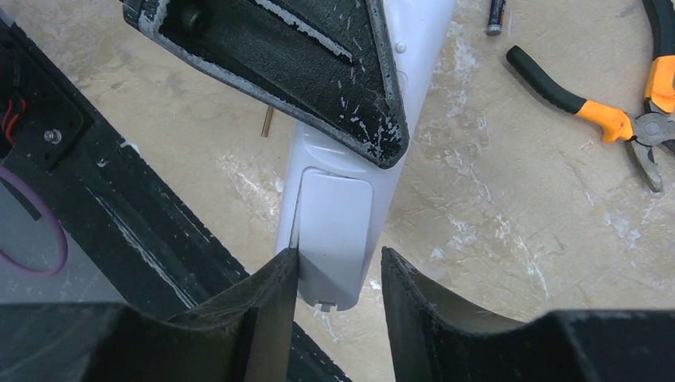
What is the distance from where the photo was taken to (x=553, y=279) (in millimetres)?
248

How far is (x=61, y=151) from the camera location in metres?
0.318

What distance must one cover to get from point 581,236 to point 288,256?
222 millimetres

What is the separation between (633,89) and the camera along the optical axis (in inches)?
9.14

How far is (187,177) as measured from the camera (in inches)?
11.79

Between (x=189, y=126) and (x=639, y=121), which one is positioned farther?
(x=189, y=126)

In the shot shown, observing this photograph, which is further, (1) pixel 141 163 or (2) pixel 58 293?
(2) pixel 58 293

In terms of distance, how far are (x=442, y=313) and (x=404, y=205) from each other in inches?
7.53

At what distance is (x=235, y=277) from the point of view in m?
0.298

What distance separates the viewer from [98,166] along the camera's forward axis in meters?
0.319

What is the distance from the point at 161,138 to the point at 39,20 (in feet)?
0.559

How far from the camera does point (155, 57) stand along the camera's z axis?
11.82 inches

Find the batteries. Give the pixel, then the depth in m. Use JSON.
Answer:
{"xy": [495, 16], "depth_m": 0.238}

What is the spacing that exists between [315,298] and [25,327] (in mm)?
120

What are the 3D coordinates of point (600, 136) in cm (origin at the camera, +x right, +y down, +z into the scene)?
(17.8, -4.1, 23.7)

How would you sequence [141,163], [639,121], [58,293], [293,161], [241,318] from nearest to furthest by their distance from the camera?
1. [241,318]
2. [293,161]
3. [639,121]
4. [141,163]
5. [58,293]

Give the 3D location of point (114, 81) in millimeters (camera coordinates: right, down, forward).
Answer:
(-208, -103, 310)

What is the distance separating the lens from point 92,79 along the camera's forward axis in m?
0.314
